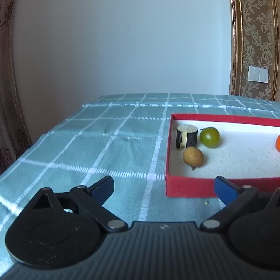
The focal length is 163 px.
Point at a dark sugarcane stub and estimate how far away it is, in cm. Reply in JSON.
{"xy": [186, 136], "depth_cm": 24.3}
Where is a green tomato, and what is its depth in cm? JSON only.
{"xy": [209, 137], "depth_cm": 24.9}
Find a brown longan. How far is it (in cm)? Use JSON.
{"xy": [192, 157], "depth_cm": 21.3}
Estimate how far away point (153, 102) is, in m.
0.498
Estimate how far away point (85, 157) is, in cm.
24.4
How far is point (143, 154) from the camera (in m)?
0.256
